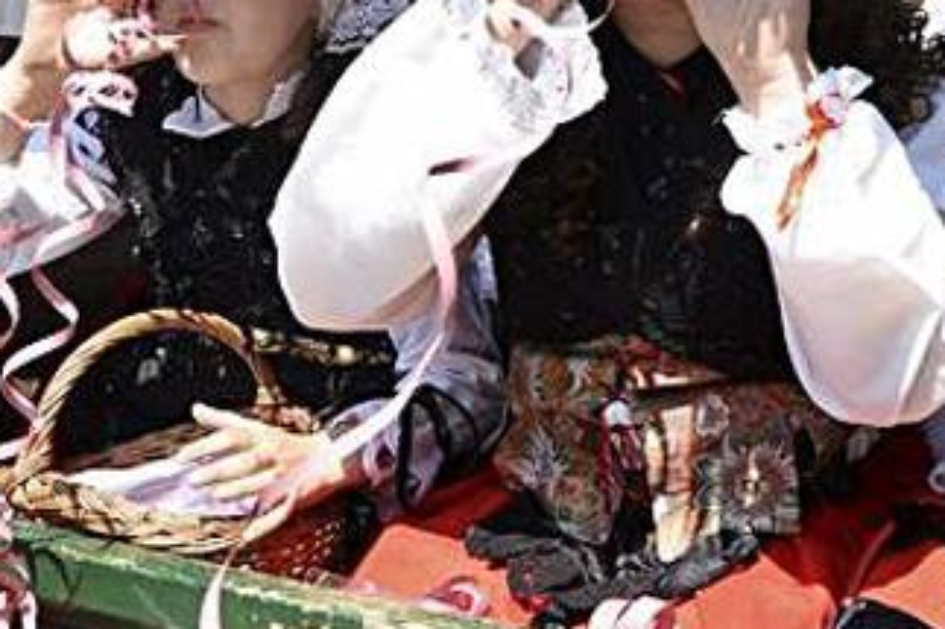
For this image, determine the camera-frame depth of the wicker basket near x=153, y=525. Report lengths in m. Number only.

1.56

